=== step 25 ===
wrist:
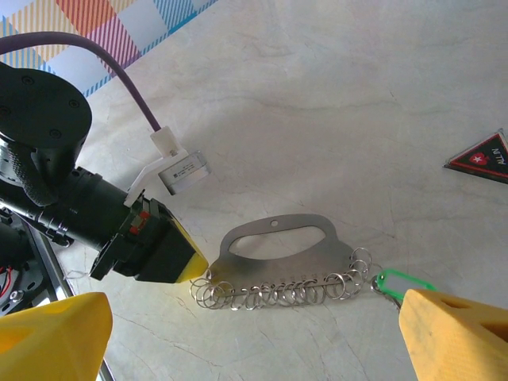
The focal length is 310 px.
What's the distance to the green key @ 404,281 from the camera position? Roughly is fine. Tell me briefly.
Looks like 27 centimeters.
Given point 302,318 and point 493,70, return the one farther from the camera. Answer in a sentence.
Point 493,70 is farther.
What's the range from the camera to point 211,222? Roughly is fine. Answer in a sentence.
I'd say 37 centimeters.
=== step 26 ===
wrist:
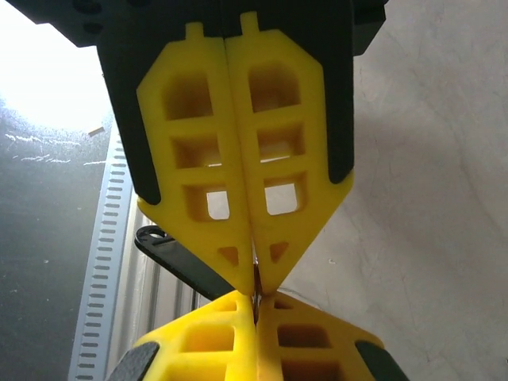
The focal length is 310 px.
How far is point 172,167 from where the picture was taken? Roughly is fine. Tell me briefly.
Roughly 7 centimeters from the viewpoint.
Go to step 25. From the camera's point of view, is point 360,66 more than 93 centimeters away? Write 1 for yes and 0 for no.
0
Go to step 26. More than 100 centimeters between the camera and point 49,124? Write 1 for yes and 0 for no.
0
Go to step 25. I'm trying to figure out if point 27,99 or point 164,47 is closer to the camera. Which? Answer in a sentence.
Point 27,99 is the nearer one.
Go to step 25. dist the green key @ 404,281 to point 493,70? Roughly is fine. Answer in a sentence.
They're about 29 centimeters apart.
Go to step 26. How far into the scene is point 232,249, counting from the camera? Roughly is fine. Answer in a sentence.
That's 8 centimeters.
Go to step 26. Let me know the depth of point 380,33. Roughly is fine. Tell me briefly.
48 centimeters, roughly.
